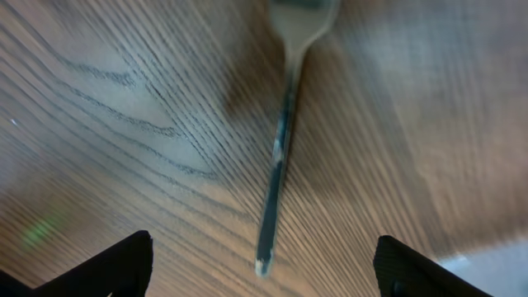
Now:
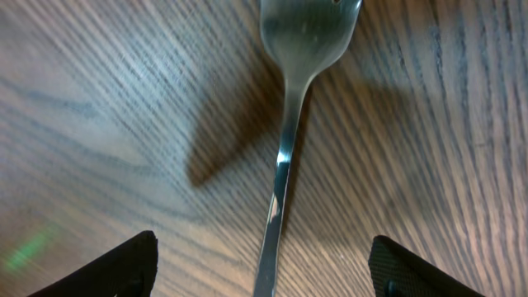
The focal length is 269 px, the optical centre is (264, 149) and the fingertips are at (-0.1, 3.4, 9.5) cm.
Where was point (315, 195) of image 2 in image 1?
[308, 146]
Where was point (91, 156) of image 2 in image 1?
[123, 121]
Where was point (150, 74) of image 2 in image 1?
[181, 47]
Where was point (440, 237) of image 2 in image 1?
[406, 177]
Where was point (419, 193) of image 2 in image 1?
[387, 140]
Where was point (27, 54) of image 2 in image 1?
[80, 33]
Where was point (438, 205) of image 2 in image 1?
[402, 149]
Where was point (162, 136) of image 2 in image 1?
[186, 100]
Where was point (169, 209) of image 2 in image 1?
[187, 167]
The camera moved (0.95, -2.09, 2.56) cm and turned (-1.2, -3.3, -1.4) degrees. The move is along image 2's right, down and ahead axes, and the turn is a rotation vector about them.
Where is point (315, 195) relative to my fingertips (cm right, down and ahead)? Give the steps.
Same point in image 1: (308, 146)
Lens distortion: small
Without the rotation = (308, 146) rotated by (1.2, 3.3, 1.4) degrees = (324, 142)
Parallax in y = 142 - 195 = -53 px
Pixels from centre = 142 - 149 = -7 px
Depth = (focal length · move down - pixels from centre · move ahead) / parallax = (269 · (-2.09) - (-7) · 2.56) / (-53) = (-562.21 - (-17.92)) / (-53) = -544.29 / (-53) = 10.3 cm
Right of the camera = (x - centre x) · depth / focal length = (315 - 264) · 10.3 / 269 = 2.0 cm
Down from the camera = (y - centre y) · depth / focal length = (195 - 149) · 10.3 / 269 = 1.8 cm
Offset = (right, down, depth) - fingertips = (2.0, 1.8, 10.3) - (-0.1, 3.4, 9.5) = (2.1, -1.6, 0.8) cm
Between the fingers? maybe
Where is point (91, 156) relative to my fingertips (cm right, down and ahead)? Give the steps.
Same point in image 1: (123, 121)
Lens distortion: small
Without the rotation = (123, 121) rotated by (1.2, 3.3, 1.4) degrees = (143, 113)
Parallax in x = 143 - 91 = 52 px
Pixels from centre = 143 - 264 = -121 px
Depth = (focal length · move right - pixels from centre · move ahead) / parallax = (269 · 0.95 - (-121) · 2.56) / 52 = (255.55 - (-309.76)) / 52 = 565.31 / 52 = 10.9 cm
Right of the camera = (x - centre x) · depth / focal length = (91 - 264) · 10.9 / 269 = -7.0 cm
Down from the camera = (y - centre y) · depth / focal length = (156 - 149) · 10.9 / 269 = 0.3 cm
Offset = (right, down, depth) - fingertips = (-7.0, 0.3, 10.9) - (-0.1, 3.4, 9.5) = (-6.9, -3.1, 1.4) cm
Between the fingers? no
